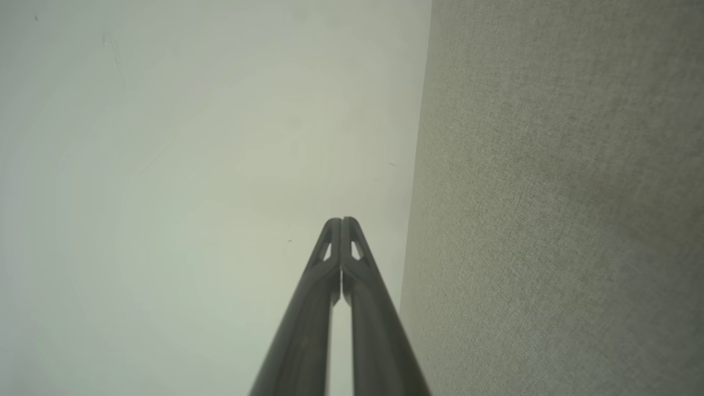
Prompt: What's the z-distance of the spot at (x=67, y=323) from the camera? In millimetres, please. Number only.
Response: 431

